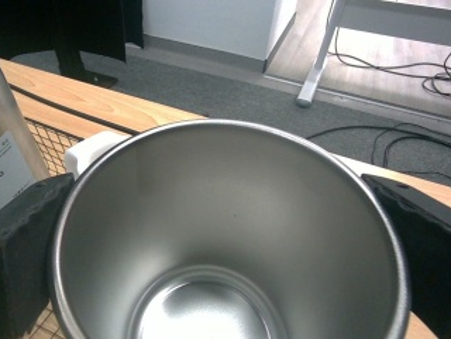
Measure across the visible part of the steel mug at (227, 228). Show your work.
Real size ~ 7.9 cm
Endpoints: (57, 228), (392, 228)
Apparent size = 392 - 57 = 335 px
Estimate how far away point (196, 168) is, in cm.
10.0
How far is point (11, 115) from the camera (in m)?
0.175
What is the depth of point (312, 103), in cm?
153.7
